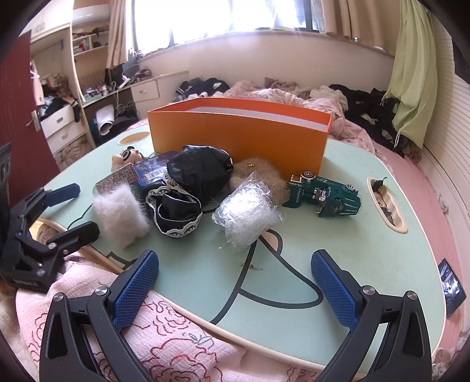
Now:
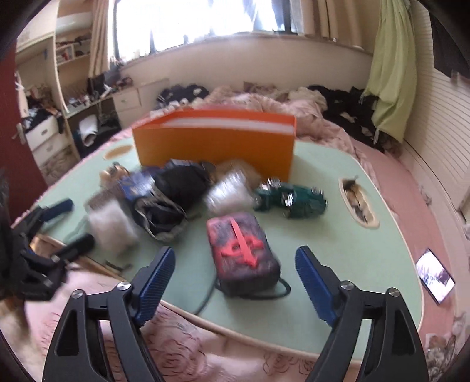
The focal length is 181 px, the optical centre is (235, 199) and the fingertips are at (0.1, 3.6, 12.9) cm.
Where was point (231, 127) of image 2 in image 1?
[254, 118]
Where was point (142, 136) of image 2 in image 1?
[158, 121]
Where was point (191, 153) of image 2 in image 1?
[210, 142]
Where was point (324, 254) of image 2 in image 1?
[356, 257]
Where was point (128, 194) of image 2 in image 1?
[141, 179]
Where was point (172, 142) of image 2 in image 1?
[190, 129]
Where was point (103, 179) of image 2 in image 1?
[115, 163]
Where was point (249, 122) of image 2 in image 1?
[273, 114]
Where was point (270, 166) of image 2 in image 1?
[295, 162]
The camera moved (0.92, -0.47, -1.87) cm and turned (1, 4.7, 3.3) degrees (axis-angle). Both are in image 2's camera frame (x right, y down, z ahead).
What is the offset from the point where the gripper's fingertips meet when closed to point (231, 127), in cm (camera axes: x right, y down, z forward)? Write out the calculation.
Match in image 1: (254, 118)
Lens distortion: small
With the camera's turn undone = (254, 118) rotated by (-1, -4.7, -3.3) degrees = (234, 122)
Disparity in y = 122 − 127 = -5 px, too small to triangulate
Estimated depth ≈ 18.8 cm
Right of the camera ≈ -0.4 cm
Down from the camera ≈ -7.9 cm
Offset = (right, down, depth) − fingertips = (-0.4, -7.9, 18.8) − (0.1, 3.6, 12.9) = (-0.5, -11.5, 5.9) cm
Is that point where the fingertips would close? no
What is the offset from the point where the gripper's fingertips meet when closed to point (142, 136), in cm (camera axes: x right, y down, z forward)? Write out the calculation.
Match in image 1: (158, 121)
Lens distortion: too large to triangulate
Estimated depth ≈ 23.3 cm
Right of the camera ≈ -13.8 cm
Down from the camera ≈ -9.4 cm
Offset = (right, down, depth) − fingertips = (-13.8, -9.4, 23.3) − (0.1, 3.6, 12.9) = (-13.9, -13.0, 10.4) cm
Is that point where the fingertips would close? no
